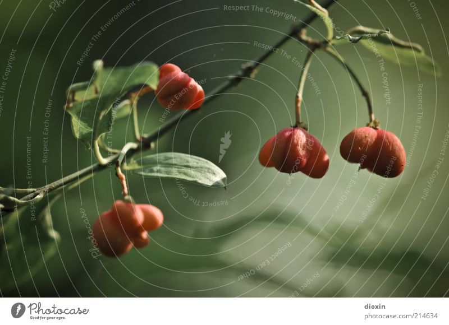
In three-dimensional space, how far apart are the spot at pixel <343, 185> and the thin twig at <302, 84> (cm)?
5.3 cm.
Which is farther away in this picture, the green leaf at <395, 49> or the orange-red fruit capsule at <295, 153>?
The green leaf.
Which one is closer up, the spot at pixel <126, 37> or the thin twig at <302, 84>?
The thin twig at <302, 84>.
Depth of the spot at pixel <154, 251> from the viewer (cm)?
16.7 cm.
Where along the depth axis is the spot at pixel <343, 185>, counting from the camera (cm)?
18.1 cm.
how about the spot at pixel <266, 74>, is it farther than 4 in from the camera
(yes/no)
Yes.
